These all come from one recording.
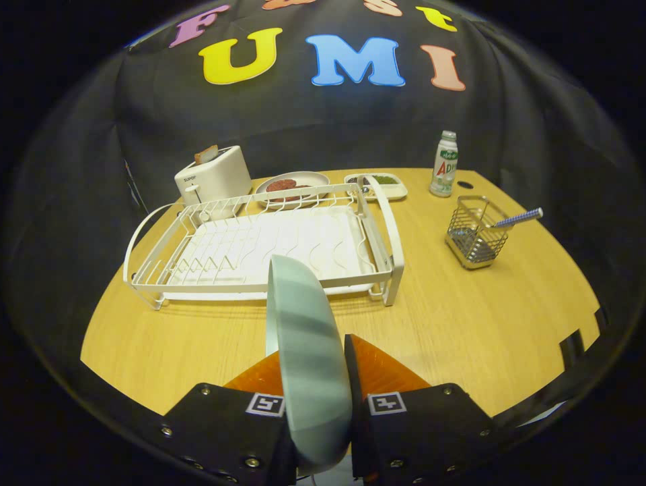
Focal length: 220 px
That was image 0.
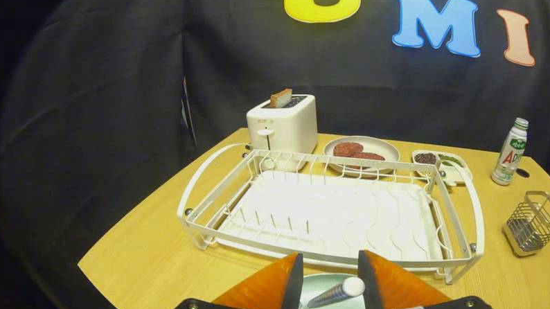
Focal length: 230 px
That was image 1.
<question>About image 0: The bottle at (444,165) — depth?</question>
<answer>It's roughly 438 millimeters from the lens.</answer>
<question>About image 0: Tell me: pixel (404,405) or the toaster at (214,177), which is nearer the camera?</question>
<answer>That's pixel (404,405).</answer>
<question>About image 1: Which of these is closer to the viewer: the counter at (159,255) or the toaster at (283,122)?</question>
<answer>The counter sits closer.</answer>
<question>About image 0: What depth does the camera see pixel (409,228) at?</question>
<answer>About 402 millimeters from the camera.</answer>
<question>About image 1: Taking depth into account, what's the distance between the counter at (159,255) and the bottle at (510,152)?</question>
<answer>The distance is about 755 millimeters.</answer>
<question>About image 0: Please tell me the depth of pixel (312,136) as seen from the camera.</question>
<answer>It's roughly 706 millimeters from the lens.</answer>
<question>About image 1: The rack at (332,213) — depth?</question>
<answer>Its depth is about 366 millimeters.</answer>
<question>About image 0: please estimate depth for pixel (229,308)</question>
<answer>The camera is 282 millimeters from pixel (229,308).</answer>
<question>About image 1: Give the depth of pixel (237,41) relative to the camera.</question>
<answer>Estimated at 771 millimeters.</answer>
